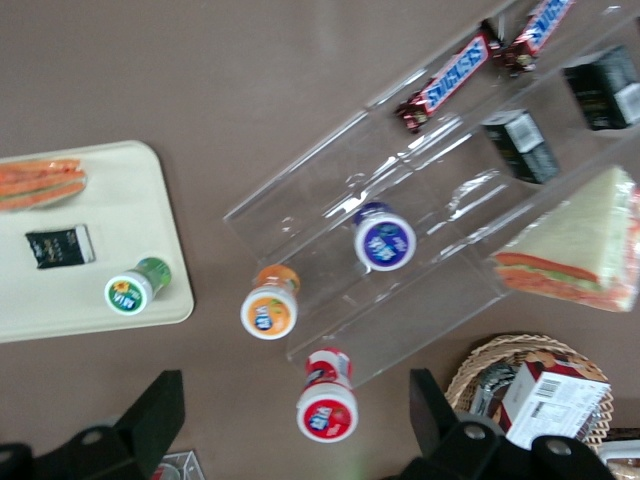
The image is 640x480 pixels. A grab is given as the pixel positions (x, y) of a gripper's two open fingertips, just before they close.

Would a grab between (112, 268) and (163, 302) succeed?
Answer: Yes

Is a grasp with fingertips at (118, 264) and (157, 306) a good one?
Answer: Yes

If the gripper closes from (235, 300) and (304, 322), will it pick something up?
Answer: Yes

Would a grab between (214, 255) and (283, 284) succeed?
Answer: No

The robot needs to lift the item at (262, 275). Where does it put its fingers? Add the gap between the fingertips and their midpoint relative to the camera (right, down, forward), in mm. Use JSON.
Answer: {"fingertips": [[239, 292], [306, 314]], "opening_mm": 77, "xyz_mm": [-56, 68, 420]}

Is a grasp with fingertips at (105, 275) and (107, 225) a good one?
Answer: No

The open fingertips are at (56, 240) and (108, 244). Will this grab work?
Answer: No

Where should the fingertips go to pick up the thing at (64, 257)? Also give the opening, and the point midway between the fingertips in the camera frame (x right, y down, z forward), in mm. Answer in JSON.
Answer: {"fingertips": [[58, 220], [73, 269]], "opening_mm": 74, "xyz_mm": [-371, 6, 549]}

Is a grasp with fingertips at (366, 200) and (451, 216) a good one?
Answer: No

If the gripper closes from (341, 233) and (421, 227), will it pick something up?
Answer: Yes

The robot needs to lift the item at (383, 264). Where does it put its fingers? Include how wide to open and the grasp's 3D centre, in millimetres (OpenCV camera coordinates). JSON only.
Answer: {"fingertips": [[347, 250], [416, 219]], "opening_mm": 78, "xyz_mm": [59, -5, 397]}

